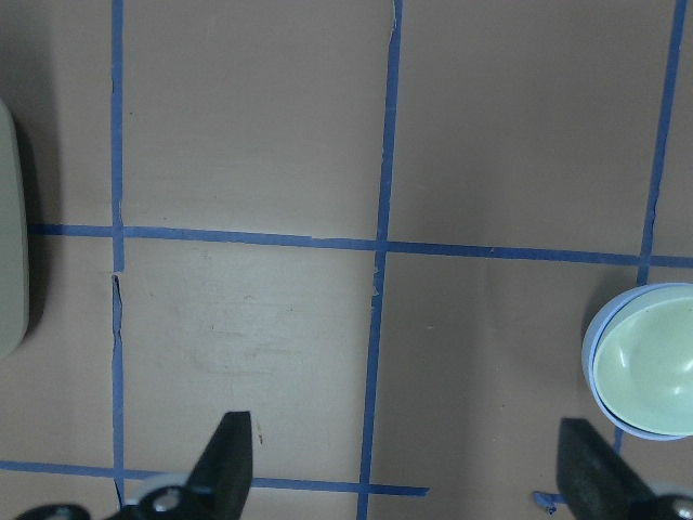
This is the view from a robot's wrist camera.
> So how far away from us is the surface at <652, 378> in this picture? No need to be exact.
about 18 in
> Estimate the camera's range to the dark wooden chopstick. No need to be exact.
I don't see any dark wooden chopstick in this image.
